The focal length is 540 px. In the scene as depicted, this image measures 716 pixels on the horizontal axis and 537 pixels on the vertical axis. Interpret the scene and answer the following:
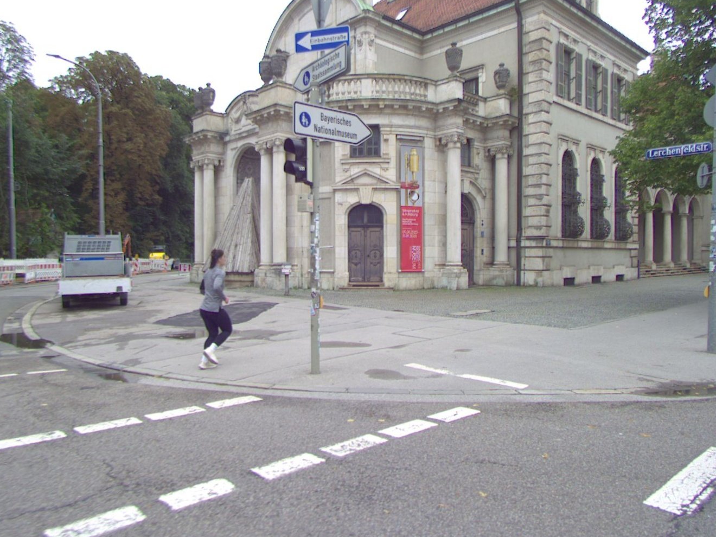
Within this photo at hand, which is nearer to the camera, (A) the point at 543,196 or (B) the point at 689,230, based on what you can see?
(A) the point at 543,196

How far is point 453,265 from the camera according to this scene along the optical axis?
21.8m

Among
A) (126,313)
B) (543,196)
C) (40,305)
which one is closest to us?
(126,313)

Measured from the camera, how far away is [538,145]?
23.9m

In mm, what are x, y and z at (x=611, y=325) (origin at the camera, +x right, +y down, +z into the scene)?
(5408, 1178, 12110)

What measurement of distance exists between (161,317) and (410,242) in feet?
35.7

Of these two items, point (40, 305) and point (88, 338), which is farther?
point (40, 305)

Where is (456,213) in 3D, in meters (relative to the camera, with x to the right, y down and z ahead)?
(3.89, -2.10, 21.77)

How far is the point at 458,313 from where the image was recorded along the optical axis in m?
14.4

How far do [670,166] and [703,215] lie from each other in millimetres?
36153

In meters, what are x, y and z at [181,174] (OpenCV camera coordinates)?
(-21.20, -10.93, 63.02)

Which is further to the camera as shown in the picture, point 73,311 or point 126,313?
point 73,311

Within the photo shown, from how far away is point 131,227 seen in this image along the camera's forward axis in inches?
2287

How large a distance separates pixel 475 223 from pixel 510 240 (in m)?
1.71

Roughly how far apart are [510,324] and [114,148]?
53.2 meters

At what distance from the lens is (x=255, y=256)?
22.9 meters

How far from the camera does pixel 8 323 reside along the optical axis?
13046 mm

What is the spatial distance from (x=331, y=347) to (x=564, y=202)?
62.1ft

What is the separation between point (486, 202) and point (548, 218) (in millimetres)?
2696

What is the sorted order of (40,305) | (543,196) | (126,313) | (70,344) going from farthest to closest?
1. (543,196)
2. (40,305)
3. (126,313)
4. (70,344)

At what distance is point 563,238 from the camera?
24875 mm

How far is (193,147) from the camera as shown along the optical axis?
86.7 ft

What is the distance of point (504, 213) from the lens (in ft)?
80.0
